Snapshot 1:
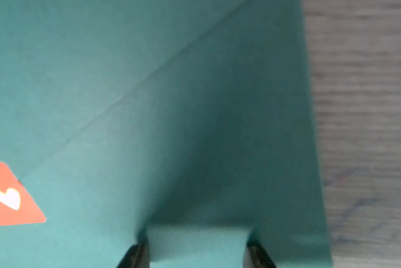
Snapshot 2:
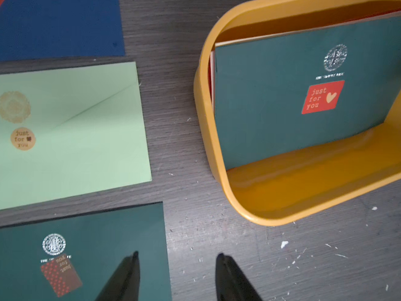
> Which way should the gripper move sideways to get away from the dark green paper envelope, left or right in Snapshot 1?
Right
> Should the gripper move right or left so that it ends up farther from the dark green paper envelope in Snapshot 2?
Left
